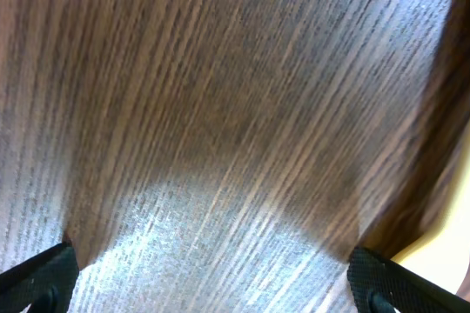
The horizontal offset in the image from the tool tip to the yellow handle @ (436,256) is 3 inches right.
